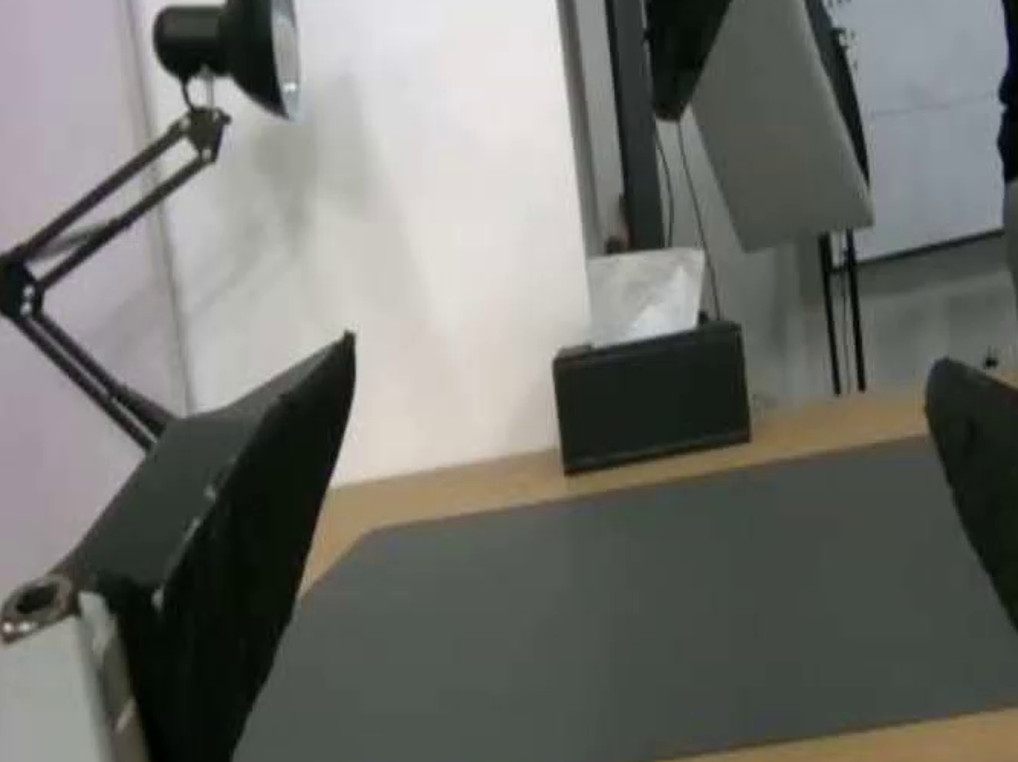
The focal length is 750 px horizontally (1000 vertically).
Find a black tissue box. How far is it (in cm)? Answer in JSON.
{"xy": [651, 399], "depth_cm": 77.5}
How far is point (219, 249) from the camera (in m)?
0.969
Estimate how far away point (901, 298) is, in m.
3.053
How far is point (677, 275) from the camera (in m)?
0.823
